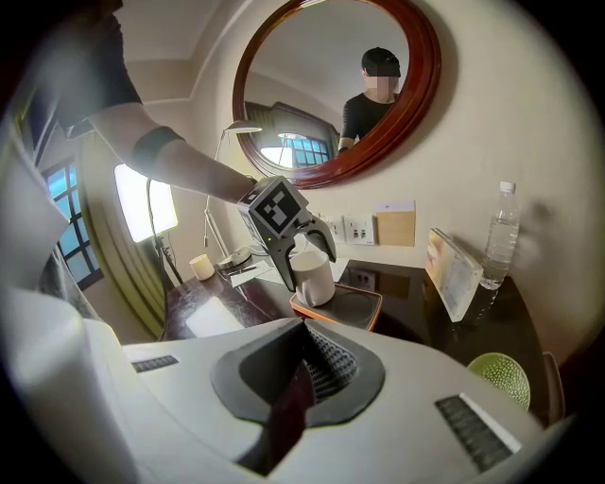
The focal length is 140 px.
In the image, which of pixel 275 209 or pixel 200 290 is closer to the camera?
pixel 275 209

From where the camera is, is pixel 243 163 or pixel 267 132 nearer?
pixel 267 132

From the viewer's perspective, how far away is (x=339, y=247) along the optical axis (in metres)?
0.469

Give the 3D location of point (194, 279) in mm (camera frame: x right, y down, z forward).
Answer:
(-534, 170, 578)

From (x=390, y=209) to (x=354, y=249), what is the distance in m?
0.164

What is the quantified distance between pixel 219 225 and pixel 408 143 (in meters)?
1.367

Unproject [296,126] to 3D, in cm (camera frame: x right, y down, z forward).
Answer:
(-2.7, -38.2, 38.2)

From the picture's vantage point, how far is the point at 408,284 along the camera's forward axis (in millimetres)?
282

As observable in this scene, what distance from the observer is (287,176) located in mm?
463

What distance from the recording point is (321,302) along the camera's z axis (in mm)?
275

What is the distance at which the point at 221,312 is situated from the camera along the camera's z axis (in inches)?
13.38

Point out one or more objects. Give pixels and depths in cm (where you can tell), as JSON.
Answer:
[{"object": "cup", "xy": [313, 276], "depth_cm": 24.9}, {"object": "orange-rimmed tray", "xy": [351, 306], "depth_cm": 25.5}, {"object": "round mirror", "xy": [330, 85]}]

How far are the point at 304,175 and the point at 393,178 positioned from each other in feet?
0.840

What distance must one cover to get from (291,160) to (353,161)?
225mm

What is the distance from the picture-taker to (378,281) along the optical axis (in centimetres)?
32.4

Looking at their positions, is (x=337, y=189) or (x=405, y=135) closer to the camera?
(x=405, y=135)

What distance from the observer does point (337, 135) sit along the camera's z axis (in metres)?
0.316

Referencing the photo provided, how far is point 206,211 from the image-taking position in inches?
23.47
